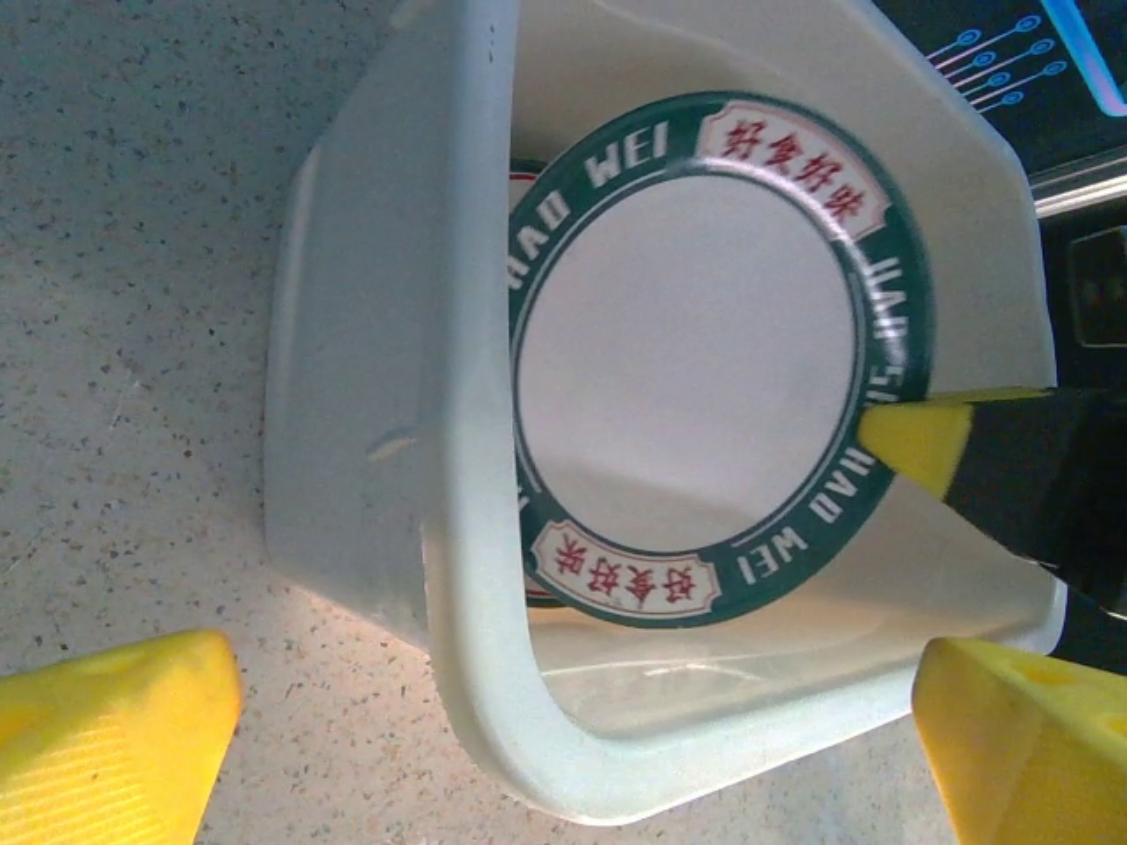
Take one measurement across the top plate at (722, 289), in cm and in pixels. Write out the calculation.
True size ≈ 17.9 cm
Edges: (708, 92), (737, 616)
Size in pixels = √((737 − 708)² + (616 − 92)²) = 525 px
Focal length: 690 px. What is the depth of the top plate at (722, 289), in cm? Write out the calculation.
Depth = focal length × true size / size in pixels = 690 × 17.9 / 525 = 23.5 cm
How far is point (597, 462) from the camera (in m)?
0.24
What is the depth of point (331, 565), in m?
0.20
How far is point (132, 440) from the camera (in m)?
0.23
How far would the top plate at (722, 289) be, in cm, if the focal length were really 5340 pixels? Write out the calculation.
Depth = focal length × true size / size in pixels = 5340 × 17.9 / 525 = 182.1 cm
